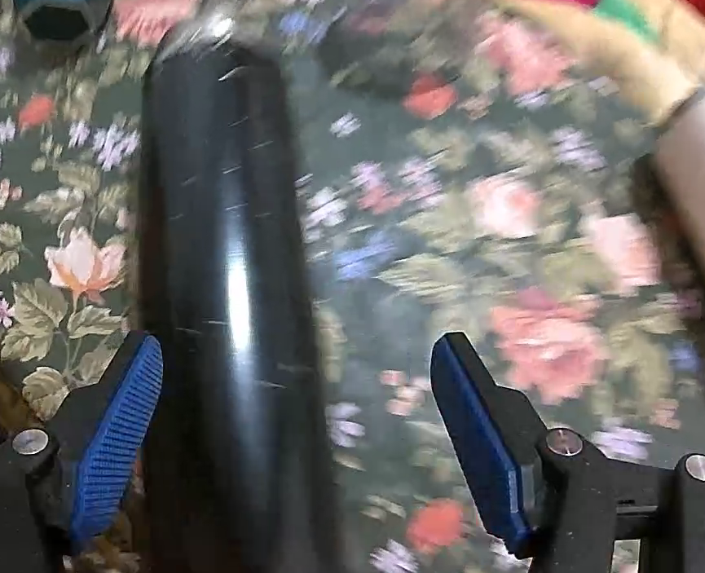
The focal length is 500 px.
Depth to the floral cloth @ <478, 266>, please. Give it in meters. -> Approximately 0.218 m.
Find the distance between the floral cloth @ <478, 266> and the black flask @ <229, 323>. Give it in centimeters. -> They're about 11.7 cm apart.
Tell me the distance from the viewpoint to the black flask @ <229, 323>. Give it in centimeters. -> Around 14.7 cm.
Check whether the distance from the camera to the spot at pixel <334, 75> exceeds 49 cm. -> nope
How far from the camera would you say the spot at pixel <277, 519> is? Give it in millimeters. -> Maybe 136 mm.
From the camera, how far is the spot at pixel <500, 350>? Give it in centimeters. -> Around 20.7 cm.
